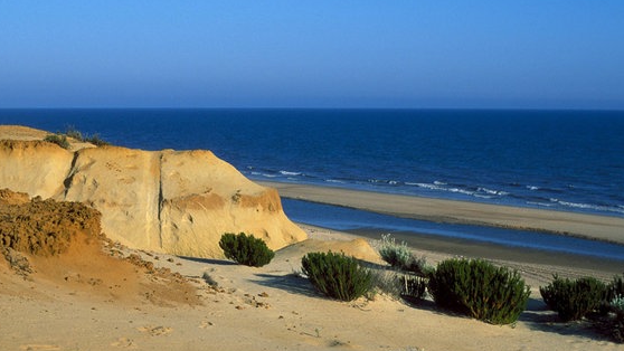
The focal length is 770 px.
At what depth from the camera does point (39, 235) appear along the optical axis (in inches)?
450

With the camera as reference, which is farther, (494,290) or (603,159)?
(603,159)

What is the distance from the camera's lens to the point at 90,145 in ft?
81.1

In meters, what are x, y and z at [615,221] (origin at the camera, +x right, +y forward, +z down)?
(13.75, 35.33, 2.11)

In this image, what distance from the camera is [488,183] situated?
52.9m

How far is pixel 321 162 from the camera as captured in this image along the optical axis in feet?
227

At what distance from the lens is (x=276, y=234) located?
863 inches

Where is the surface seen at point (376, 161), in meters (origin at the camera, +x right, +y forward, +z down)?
(5.82, 70.07, -1.26)

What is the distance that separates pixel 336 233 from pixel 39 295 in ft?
62.9

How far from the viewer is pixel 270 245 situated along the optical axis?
2147cm

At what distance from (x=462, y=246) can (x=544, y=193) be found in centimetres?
2135

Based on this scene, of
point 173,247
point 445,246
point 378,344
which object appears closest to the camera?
point 378,344

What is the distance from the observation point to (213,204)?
69.4 feet

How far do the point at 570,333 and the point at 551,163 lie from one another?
2223 inches

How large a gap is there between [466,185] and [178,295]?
1660 inches

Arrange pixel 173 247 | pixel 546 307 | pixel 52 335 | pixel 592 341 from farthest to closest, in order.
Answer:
pixel 173 247
pixel 546 307
pixel 592 341
pixel 52 335

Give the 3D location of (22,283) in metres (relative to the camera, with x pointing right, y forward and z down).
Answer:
(-3.98, 10.47, 1.49)

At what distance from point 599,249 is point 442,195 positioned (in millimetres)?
18162

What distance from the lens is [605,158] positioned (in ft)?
233

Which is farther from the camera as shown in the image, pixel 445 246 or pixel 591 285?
pixel 445 246

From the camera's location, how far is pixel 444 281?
43.6 feet

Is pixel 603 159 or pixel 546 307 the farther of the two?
pixel 603 159

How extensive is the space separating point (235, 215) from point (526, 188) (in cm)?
3323
